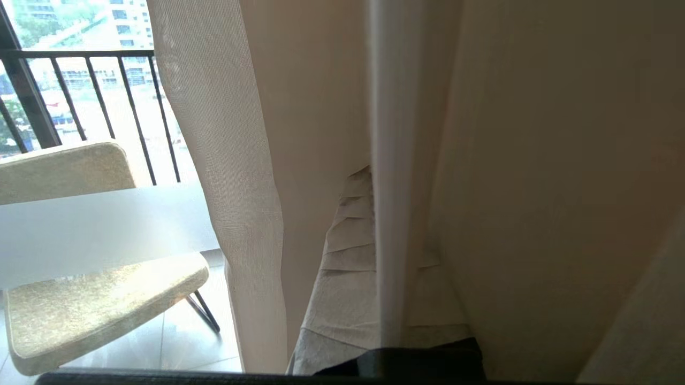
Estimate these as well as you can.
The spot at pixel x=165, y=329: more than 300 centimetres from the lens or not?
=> No.
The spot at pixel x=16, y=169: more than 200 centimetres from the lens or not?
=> No.
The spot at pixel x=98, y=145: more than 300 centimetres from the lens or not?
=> No.
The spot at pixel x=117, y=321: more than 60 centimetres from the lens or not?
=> Yes.
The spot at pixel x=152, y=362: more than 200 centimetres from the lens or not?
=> No.
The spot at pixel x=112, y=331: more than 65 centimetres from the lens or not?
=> Yes.
